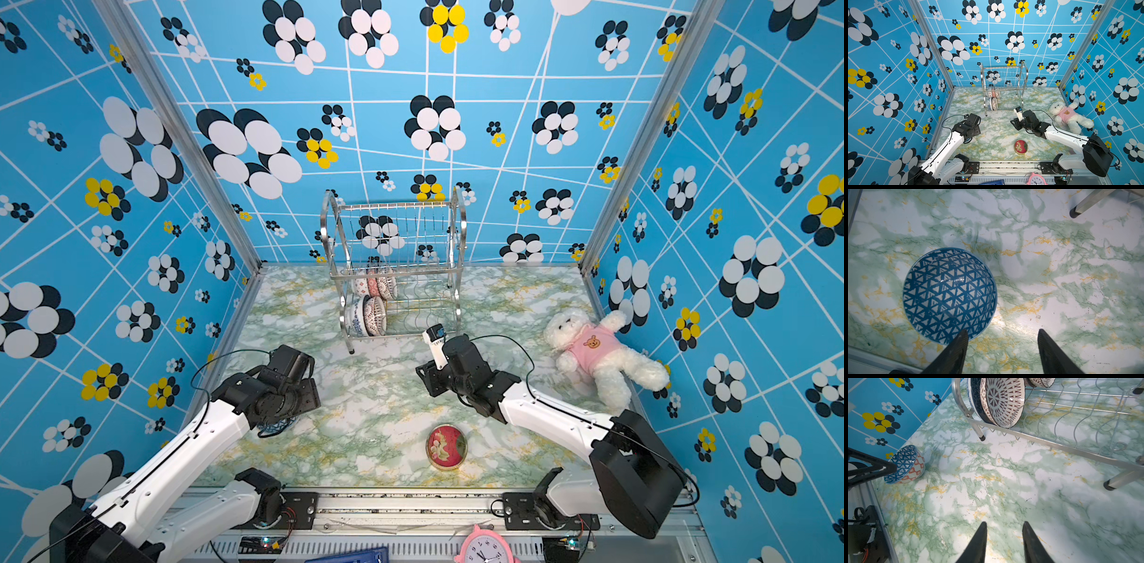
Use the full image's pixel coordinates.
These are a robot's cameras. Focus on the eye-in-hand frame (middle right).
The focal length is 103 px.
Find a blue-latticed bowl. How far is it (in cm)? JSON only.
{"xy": [947, 293], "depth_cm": 17.5}
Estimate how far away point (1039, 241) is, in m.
0.191
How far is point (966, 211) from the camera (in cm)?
18.2
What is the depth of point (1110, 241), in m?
0.200
